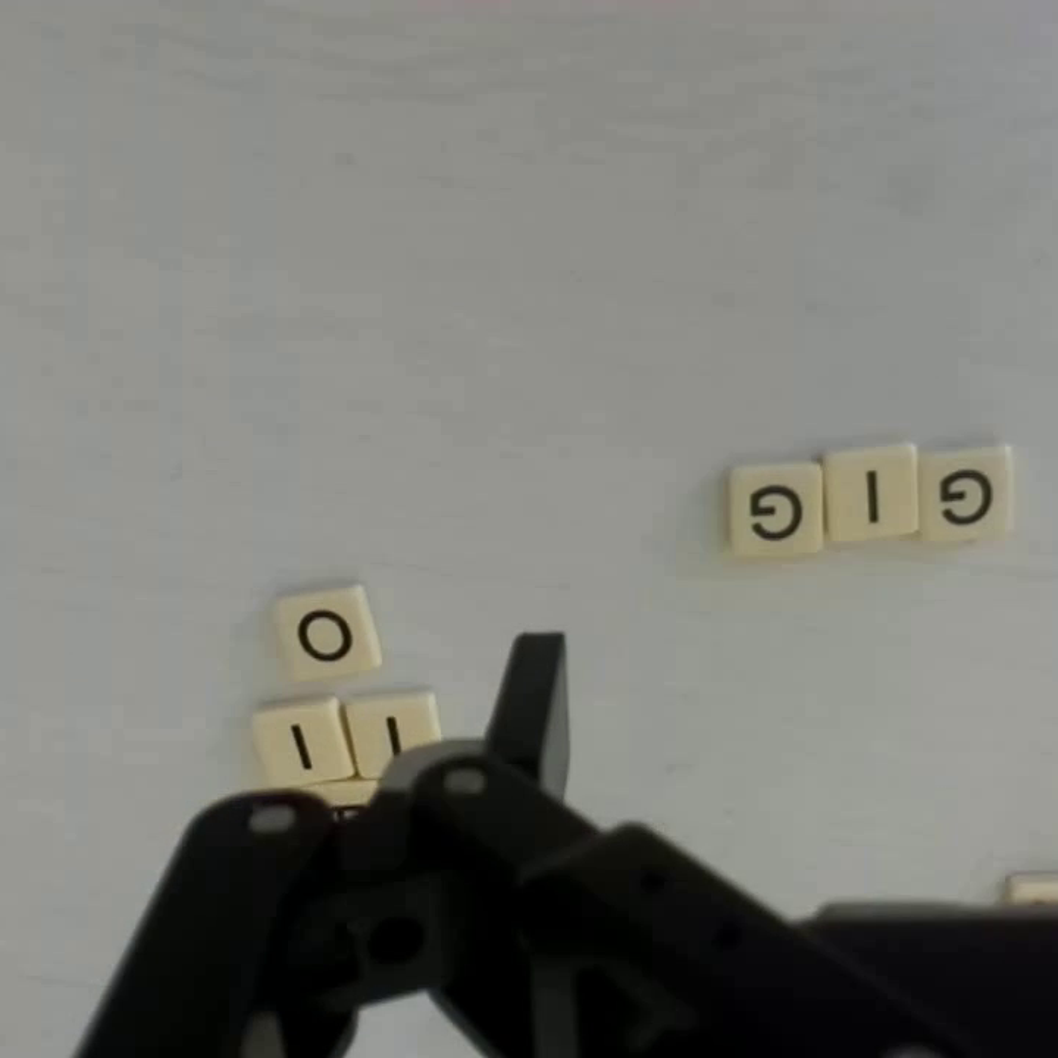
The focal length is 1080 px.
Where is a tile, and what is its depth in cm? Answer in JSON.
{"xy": [322, 626], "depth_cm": 21.8}
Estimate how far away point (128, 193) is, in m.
0.19
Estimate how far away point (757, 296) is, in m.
0.20
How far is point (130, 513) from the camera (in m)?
0.21
